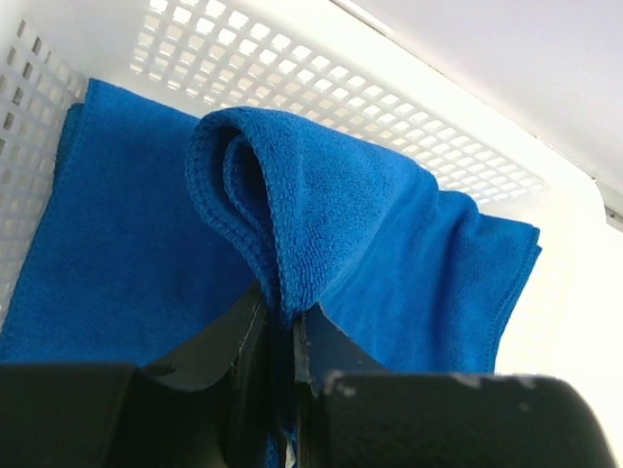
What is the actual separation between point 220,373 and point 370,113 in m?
0.195

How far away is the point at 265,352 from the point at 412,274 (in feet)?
0.581

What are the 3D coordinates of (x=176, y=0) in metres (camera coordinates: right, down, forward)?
(-0.055, -0.096, 0.179)

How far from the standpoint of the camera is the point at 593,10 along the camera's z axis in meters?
0.253

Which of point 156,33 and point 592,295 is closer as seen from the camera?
point 156,33

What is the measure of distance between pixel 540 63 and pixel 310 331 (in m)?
0.311

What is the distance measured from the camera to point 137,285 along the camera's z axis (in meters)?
0.238

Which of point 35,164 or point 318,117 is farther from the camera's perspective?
point 318,117

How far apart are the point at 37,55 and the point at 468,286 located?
23.7 cm

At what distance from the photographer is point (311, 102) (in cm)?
23.6

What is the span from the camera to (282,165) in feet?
0.406

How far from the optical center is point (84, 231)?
0.221m

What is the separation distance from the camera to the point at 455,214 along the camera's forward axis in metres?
0.260

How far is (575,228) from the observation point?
290 millimetres

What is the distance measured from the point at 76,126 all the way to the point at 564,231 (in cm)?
29.8

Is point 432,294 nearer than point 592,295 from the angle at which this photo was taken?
Yes

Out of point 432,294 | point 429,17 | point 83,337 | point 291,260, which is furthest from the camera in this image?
point 429,17

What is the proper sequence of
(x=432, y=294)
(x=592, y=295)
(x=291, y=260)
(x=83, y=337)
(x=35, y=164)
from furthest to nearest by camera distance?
(x=592, y=295)
(x=432, y=294)
(x=83, y=337)
(x=35, y=164)
(x=291, y=260)

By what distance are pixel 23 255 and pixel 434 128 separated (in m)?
0.218

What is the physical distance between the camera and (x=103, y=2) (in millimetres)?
178

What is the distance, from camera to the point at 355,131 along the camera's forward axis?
10.22 inches

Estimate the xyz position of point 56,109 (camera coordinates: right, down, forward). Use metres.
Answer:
(-0.116, -0.057, 0.197)

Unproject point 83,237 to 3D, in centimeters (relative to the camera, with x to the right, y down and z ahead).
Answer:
(-11.6, 0.2, 22.1)
